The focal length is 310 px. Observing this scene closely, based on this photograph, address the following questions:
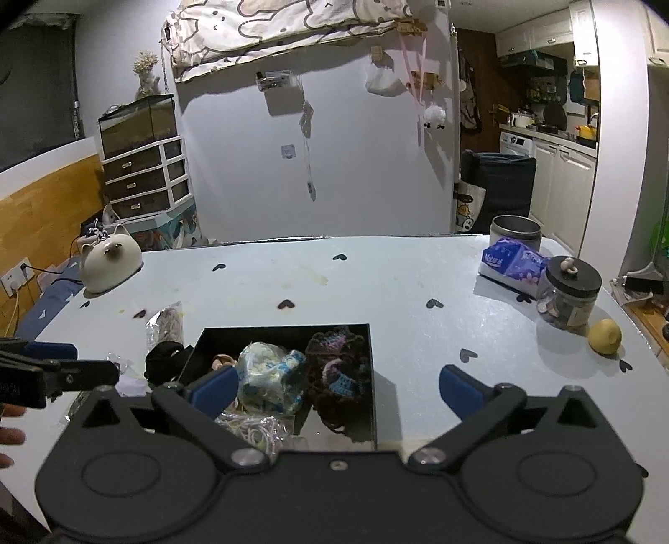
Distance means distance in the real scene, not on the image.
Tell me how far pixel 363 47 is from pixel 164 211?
3.275 feet

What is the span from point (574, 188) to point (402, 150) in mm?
1415

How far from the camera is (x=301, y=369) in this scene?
32.9cm

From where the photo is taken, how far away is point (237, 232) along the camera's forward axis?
1355 millimetres

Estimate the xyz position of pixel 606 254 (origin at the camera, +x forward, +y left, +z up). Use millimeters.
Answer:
(1321, -1549, 212)

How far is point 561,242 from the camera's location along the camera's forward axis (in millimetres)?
1848

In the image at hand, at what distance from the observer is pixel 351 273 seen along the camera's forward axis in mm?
563

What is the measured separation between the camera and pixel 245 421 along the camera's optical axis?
0.274 m

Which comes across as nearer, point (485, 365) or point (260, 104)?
point (485, 365)

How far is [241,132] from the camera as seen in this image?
1.115m

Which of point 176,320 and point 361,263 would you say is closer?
point 176,320

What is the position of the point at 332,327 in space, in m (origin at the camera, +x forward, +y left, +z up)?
(0.339, 0.010, -0.040)

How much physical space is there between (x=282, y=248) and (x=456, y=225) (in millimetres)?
937

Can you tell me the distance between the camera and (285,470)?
0.169 ft

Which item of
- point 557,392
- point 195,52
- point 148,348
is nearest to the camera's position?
point 557,392

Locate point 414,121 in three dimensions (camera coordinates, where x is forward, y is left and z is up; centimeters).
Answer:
(104.6, -27.9, 64.9)

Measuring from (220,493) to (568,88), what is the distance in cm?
324.1

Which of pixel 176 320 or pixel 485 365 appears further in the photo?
pixel 176 320

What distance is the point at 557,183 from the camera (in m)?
1.792

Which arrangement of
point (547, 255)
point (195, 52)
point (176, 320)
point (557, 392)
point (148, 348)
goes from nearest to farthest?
point (557, 392) < point (148, 348) < point (176, 320) < point (547, 255) < point (195, 52)

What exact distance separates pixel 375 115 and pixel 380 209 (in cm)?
39.1

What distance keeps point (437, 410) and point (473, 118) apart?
10.721 ft

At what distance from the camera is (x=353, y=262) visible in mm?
600
